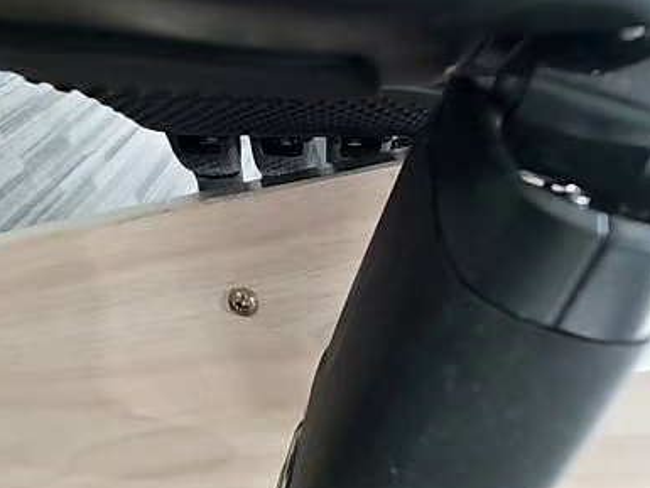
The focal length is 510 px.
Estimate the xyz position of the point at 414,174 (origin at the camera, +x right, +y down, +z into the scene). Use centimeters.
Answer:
(1.1, -0.9, 6.4)

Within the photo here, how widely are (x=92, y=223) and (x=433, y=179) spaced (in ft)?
0.350

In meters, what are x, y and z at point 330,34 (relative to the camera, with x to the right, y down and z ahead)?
(0.001, -0.026, 0.061)

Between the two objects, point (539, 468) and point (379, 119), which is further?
point (379, 119)

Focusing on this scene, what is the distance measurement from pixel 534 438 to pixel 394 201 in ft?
0.114

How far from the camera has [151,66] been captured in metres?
0.072

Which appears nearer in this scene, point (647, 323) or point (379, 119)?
point (647, 323)

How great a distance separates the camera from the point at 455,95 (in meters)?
0.062

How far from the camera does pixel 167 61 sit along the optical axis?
0.070 metres

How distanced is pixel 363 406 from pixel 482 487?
0.019 metres

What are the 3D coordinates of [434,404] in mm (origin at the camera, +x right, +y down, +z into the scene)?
(14, 20, 66)

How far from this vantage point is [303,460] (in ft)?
0.277

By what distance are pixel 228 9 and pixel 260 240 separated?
7.1 cm

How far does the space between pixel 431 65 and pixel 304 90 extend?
0.061 ft

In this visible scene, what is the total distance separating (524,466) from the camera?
0.067 m

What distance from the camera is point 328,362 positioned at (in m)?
0.080

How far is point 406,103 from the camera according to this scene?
0.082m

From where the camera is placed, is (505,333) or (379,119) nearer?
(505,333)

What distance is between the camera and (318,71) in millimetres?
67

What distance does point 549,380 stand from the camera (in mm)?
61

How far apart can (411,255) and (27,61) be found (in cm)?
6.3
